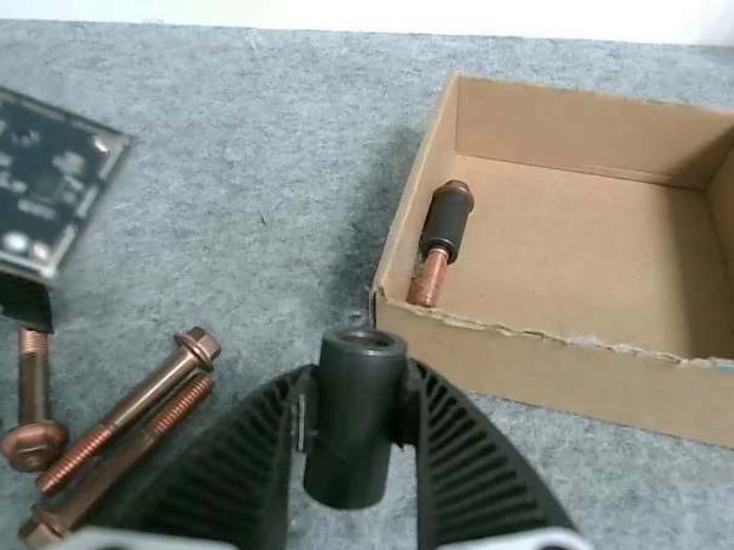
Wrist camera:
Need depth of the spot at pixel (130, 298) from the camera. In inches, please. ~10 inches
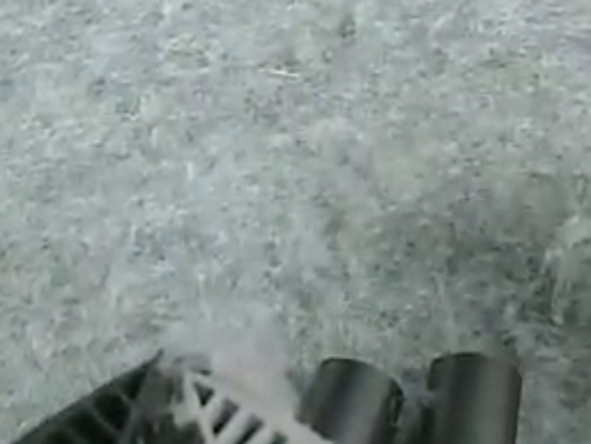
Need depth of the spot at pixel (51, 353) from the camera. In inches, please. ~9 inches
